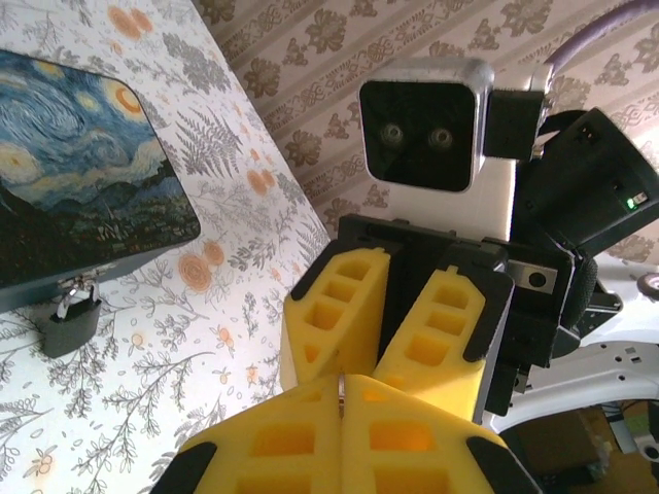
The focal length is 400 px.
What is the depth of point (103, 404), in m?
0.256
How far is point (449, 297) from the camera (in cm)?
12.8
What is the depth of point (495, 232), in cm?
16.0
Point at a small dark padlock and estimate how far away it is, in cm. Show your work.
Location: (72, 326)
Edges: (51, 357), (97, 286)
Apparent size = sqrt((97 - 51)^2 + (357 - 286)^2) = 85 px
Actual size: about 4.8 cm
Depth = focal length * actual size / apparent size = 400 * 4.8 / 85 = 22.6 cm
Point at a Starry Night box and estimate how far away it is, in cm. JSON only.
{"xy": [95, 203], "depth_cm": 22.5}
